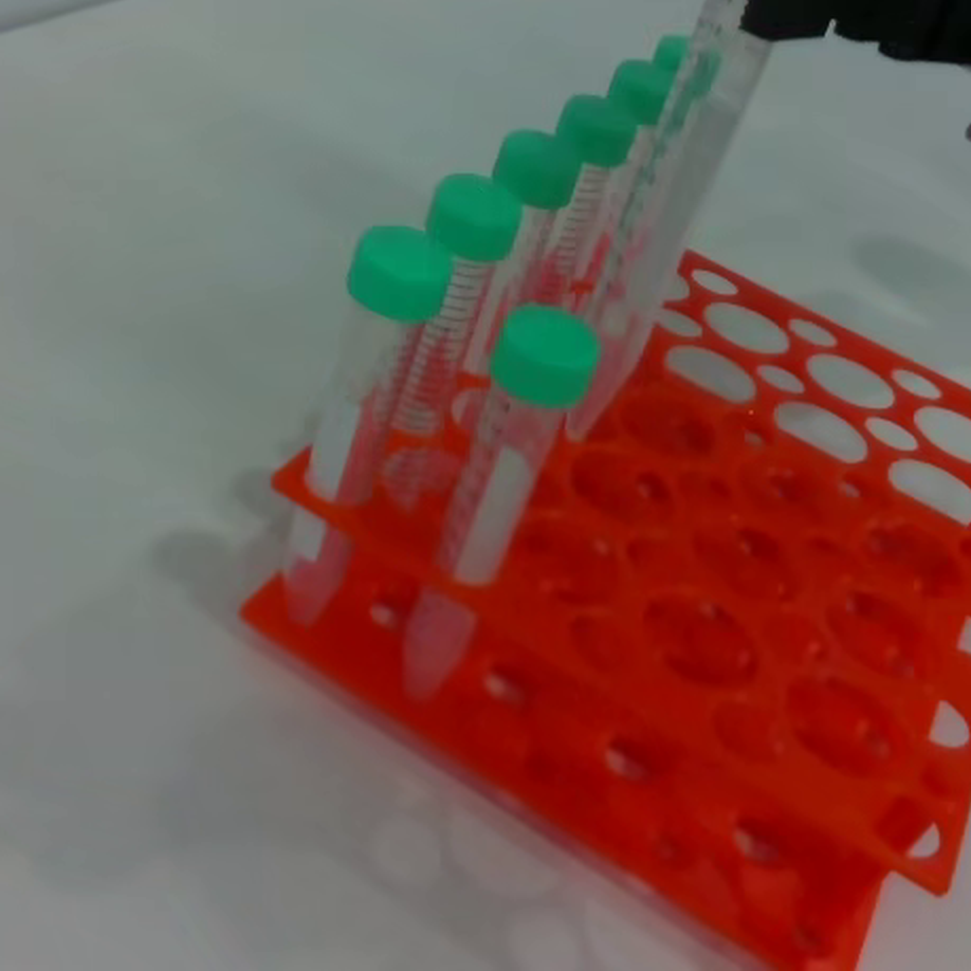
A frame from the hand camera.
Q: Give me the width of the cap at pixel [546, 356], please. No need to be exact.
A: 2cm
